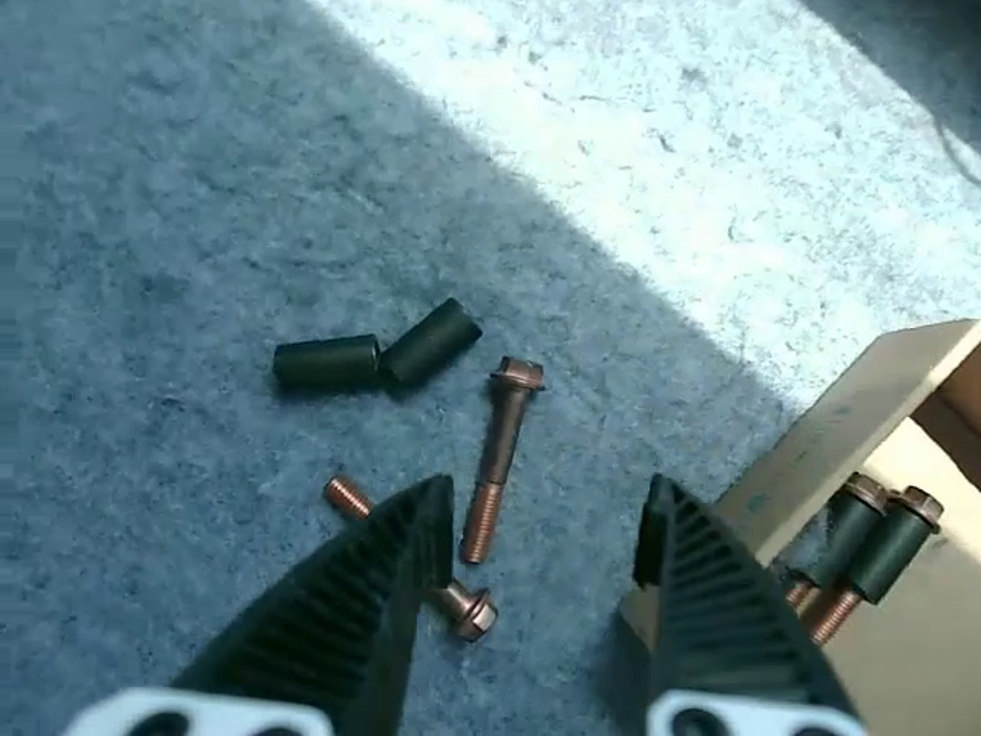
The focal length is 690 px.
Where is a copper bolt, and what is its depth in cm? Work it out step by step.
Location: (515, 379)
Endpoints: (487, 555), (521, 360)
Apparent size = √((521 - 487)² + (555 - 360)²) = 198 px
Actual size ≈ 7.1 cm
Distance = focal length · actual size / apparent size = 690 · 7.1 / 198 = 24.7 cm
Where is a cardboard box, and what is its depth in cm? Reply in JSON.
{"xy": [897, 420], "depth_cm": 21.5}
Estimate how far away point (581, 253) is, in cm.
26.2
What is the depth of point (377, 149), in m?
0.26
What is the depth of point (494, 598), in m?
0.25
